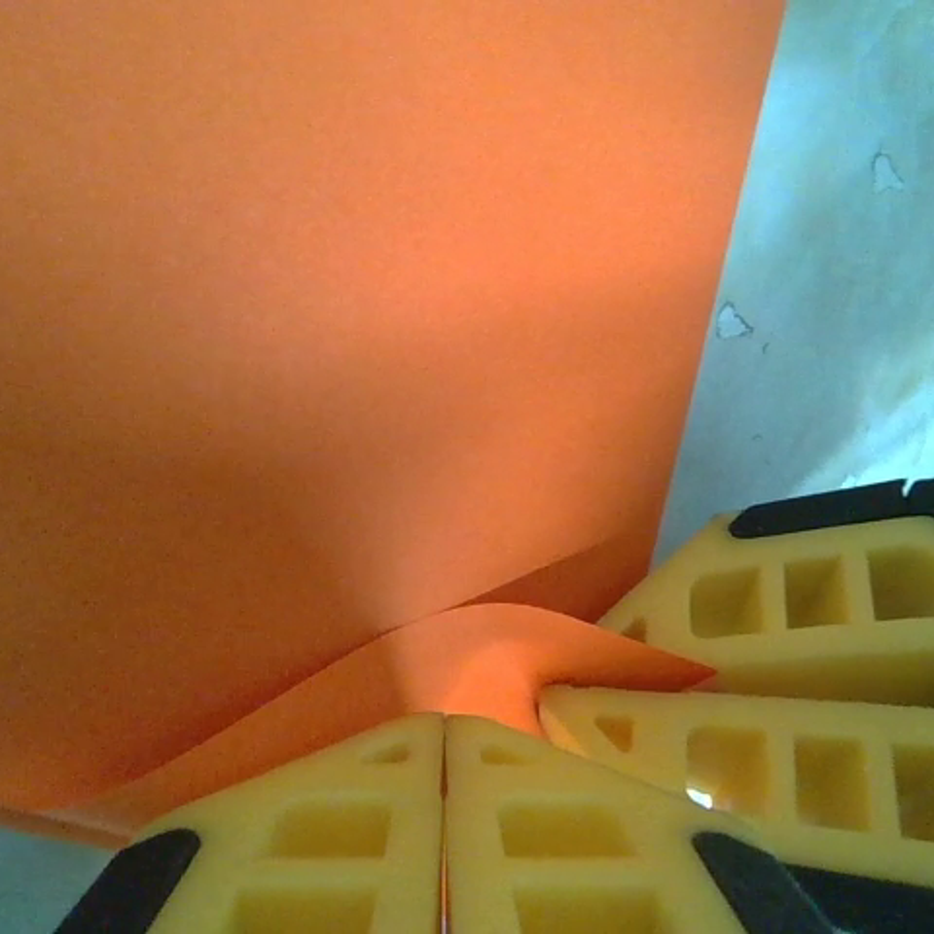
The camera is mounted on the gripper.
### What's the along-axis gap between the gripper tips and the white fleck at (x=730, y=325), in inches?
2.1 in.

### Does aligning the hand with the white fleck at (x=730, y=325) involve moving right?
Yes.

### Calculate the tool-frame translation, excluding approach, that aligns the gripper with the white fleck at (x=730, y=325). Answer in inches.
1.8 in to the right; 1.5 in up.

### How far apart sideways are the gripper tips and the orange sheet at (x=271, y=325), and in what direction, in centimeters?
1.6 cm to the left.

